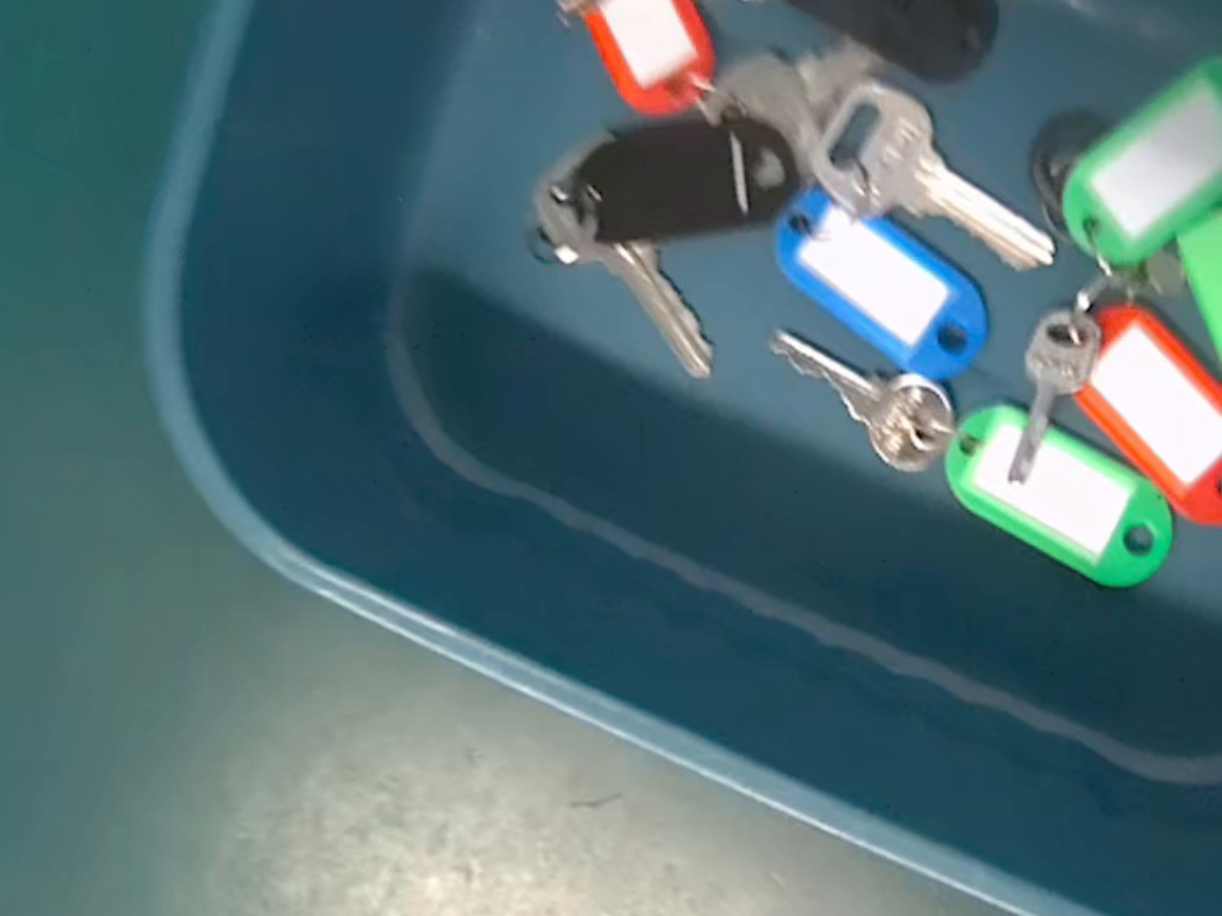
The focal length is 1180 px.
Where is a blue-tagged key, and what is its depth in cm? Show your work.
Position in the image: (864, 268)
Edges: (785, 212), (976, 355)
Size in the image = √((976 - 785)² + (355 - 212)²) = 239 px
Actual size ≈ 5.0 cm
Depth = focal length · actual size / size in the image = 1180 · 5.0 / 239 = 24.7 cm
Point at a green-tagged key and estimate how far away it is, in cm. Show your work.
Position in the image: (1086, 509)
Edges: (956, 437), (1165, 553)
Size in the image = √((1165 - 956)² + (553 - 437)²) = 239 px
Actual size ≈ 4.9 cm
Depth = focal length · actual size / size in the image = 1180 · 4.9 / 239 = 24.2 cm
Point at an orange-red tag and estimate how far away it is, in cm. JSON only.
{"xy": [642, 21], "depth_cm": 24.9}
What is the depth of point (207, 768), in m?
0.278
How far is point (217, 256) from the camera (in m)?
0.211
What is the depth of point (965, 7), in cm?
24.4
